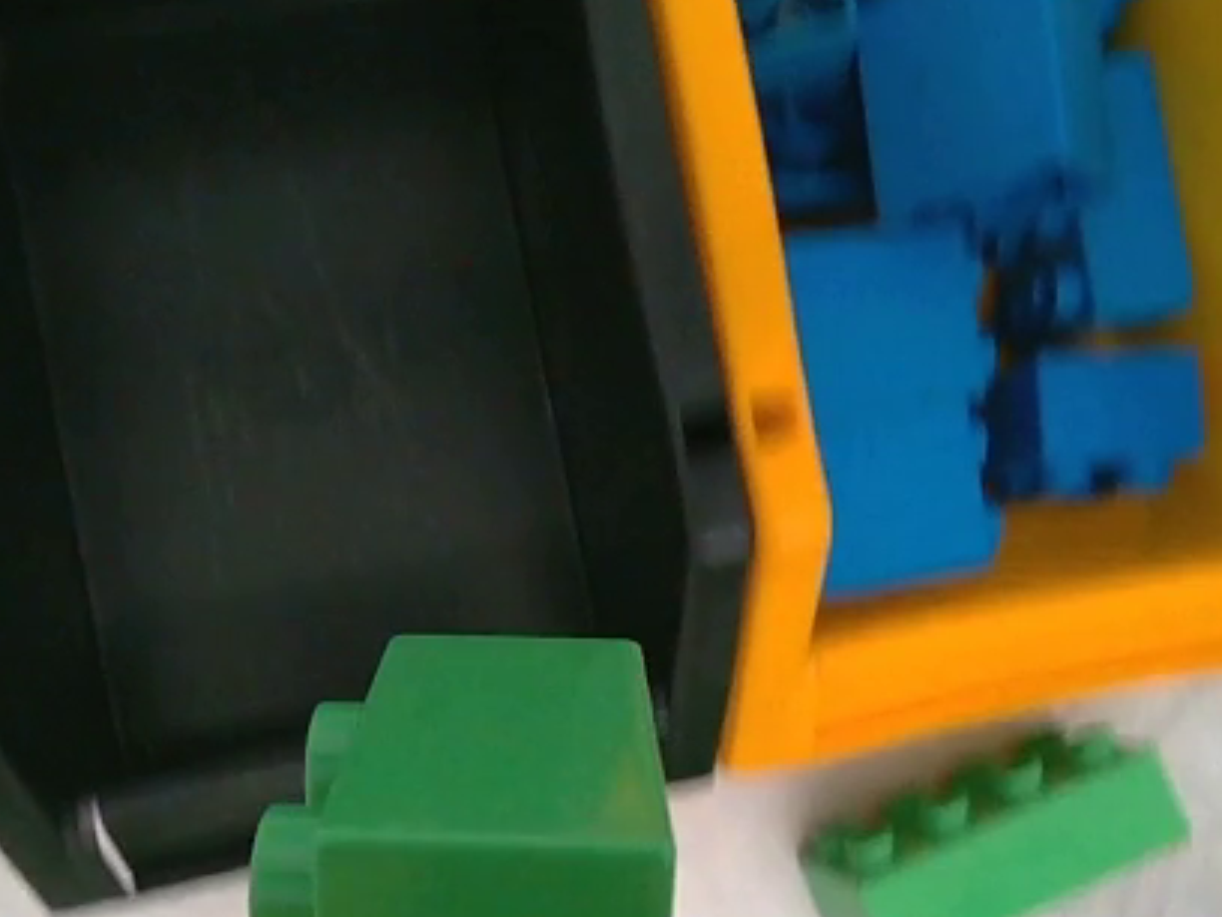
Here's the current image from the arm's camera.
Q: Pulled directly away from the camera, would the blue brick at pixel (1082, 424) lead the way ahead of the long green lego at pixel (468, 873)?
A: yes
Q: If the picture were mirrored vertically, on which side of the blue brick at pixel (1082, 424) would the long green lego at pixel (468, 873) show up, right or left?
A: left
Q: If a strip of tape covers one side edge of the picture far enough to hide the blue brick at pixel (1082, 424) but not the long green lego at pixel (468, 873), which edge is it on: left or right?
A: right
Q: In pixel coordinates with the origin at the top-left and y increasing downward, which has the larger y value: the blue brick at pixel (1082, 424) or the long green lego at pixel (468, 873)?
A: the long green lego
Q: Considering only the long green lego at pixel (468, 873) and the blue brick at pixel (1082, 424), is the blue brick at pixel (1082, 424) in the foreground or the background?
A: the background
